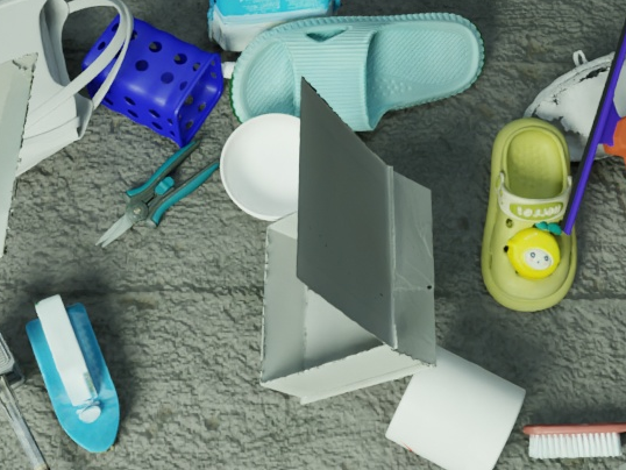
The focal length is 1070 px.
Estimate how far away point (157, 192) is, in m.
1.045
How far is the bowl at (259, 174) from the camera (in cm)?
104.3
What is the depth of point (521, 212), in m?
0.971
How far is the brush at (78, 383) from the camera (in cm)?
93.7
